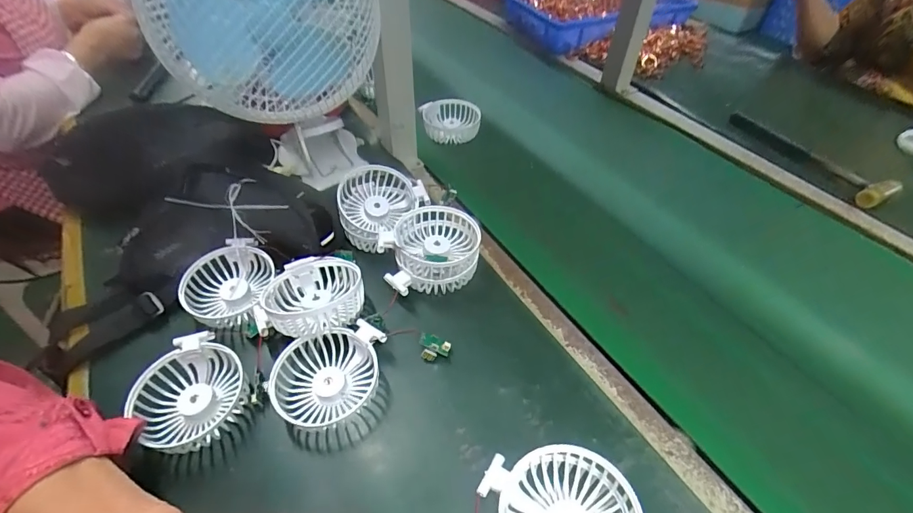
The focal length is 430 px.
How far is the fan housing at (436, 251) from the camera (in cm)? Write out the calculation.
Endpoints: (378, 246), (480, 246)
Actual size ≈ 11.1 cm
Size in the image = 480 − 378 = 102 px
Distance = focal length × actual size ÷ size in the image = 430 × 11.1 ÷ 102 = 46.8 cm
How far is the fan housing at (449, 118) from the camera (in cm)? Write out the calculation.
Endpoints: (418, 112), (481, 112)
Actual size ≈ 10.0 cm
Size in the image = 481 − 418 = 63 px
Distance = focal length × actual size ÷ size in the image = 430 × 10.0 ÷ 63 = 68.3 cm
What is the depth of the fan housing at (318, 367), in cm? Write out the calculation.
Endpoints: (267, 380), (379, 380)
Actual size ≈ 10.1 cm
Size in the image = 379 − 267 = 112 px
Distance = focal length × actual size ÷ size in the image = 430 × 10.1 ÷ 112 = 38.8 cm
